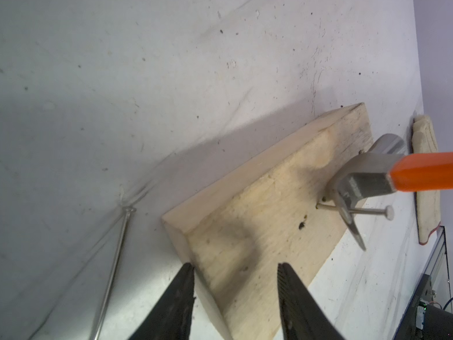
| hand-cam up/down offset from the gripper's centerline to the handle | Up by 0.037 m. |
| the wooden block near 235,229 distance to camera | 0.098 m. |
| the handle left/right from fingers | Right by 0.113 m. |
